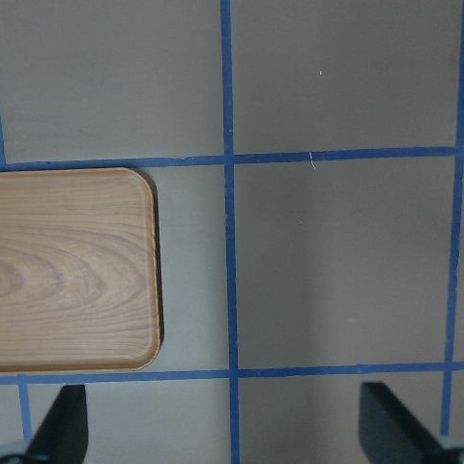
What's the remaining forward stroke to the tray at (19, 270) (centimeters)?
Something like 33.5 centimeters.
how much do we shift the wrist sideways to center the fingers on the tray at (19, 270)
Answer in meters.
Around 0.196 meters left.
